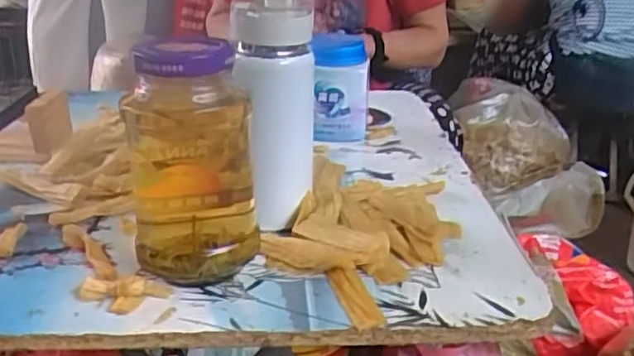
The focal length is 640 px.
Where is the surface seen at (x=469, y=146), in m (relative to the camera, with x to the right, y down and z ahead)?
(0.420, -0.085, 1.749)

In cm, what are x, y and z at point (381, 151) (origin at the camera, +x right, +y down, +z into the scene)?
(7.7, -3.1, 75.5)

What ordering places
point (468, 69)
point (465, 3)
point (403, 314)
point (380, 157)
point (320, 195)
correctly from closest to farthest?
1. point (403, 314)
2. point (320, 195)
3. point (380, 157)
4. point (468, 69)
5. point (465, 3)

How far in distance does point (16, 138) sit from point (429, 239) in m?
0.480

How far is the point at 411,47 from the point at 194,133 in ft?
2.584

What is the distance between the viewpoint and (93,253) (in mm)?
514

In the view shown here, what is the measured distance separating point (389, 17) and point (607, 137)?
0.918m

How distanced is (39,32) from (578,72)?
1678mm

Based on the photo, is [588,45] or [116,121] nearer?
[116,121]

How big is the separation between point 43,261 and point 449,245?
0.337 m

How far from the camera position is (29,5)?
6.728 feet

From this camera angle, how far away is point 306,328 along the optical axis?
442 millimetres

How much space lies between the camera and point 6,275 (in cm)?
49.6

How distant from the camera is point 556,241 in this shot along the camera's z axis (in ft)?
3.870

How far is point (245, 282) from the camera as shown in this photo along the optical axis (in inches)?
19.40

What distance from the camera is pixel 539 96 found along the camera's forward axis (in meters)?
1.789

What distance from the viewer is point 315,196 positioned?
0.579 metres

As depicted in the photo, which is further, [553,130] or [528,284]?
[553,130]

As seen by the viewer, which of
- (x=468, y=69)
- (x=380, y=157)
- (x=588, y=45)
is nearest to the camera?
(x=380, y=157)

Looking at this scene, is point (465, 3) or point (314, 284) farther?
point (465, 3)

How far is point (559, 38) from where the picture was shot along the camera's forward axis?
172.0cm

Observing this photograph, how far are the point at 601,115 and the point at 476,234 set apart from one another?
138.7 cm

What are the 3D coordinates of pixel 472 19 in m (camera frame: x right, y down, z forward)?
(0.646, -0.660, 2.646)
